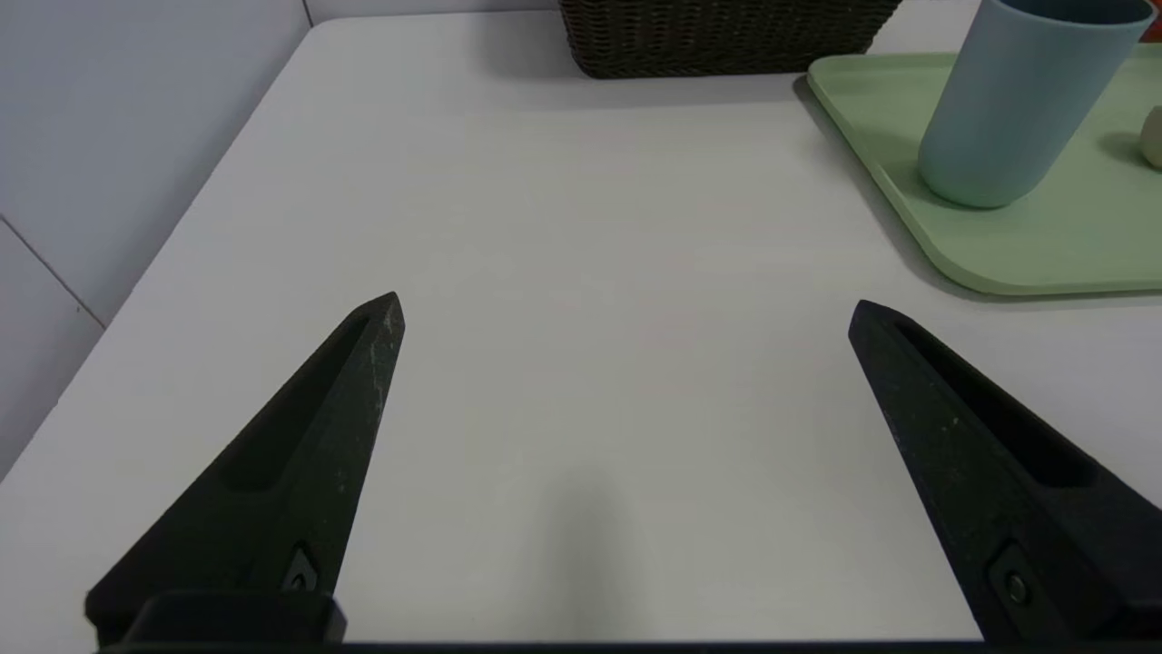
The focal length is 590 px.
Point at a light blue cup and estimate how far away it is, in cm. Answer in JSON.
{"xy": [1047, 48], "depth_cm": 27.1}
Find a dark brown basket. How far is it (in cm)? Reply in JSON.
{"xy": [635, 37], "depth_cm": 43.7}
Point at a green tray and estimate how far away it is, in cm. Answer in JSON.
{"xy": [1071, 242], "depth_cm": 31.8}
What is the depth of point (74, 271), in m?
0.296
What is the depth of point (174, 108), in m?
0.377
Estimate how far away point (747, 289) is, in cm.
30.3
